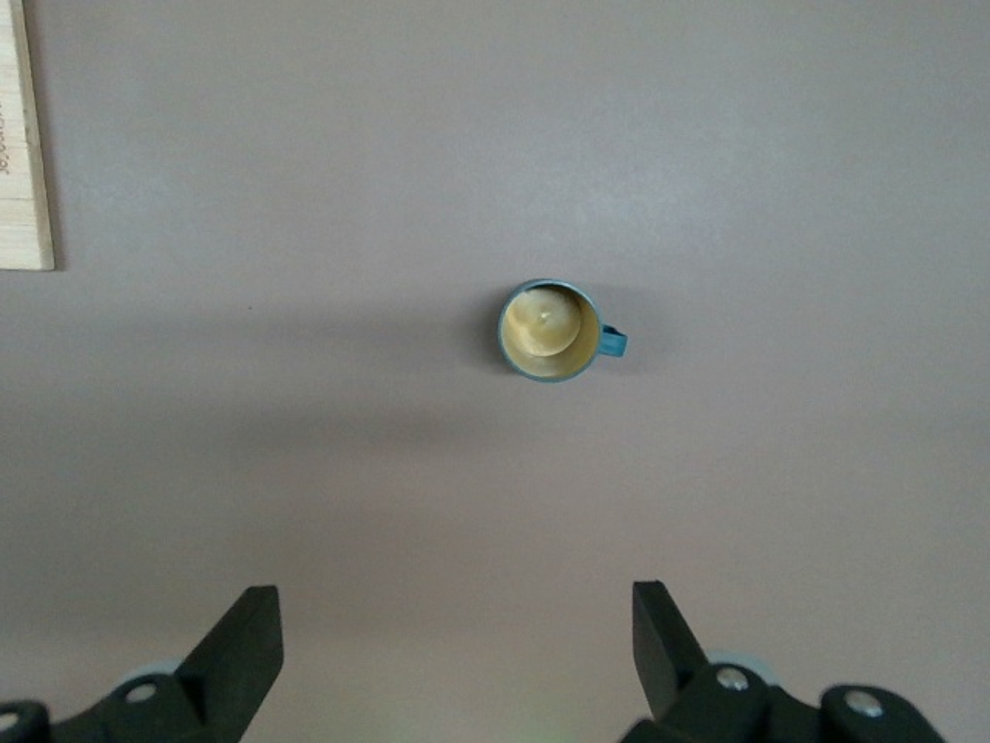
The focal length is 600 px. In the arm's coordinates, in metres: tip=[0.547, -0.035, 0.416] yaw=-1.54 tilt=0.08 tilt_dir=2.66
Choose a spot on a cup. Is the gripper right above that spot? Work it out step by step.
Cup: at (551, 332)
Going straight down, the gripper lands at: (500, 355)
Error right in the image ≈ 0.048 m
Error up in the image ≈ 0.023 m
Image right, in the arm's axes = (cos(yaw), sin(yaw)) = (cos(-1.54), sin(-1.54)) = (0.031, -1.000)
Image up, in the arm's axes = (-sin(yaw), cos(yaw)) = (1.000, 0.031)
Move = error right × image right + error up × image up = 0.048 × (0.031, -1.000) + 0.023 × (1.000, 0.031) = (0.024, -0.047) m
New position = tip + move = (0.547, -0.035) + (0.024, -0.047) = (0.571, -0.082) m
Length of the move = √(0.024² + (-0.047)²) = 0.053 m
Lined up (within 0.02 m)? 0.053 ≥ 0.02, so no
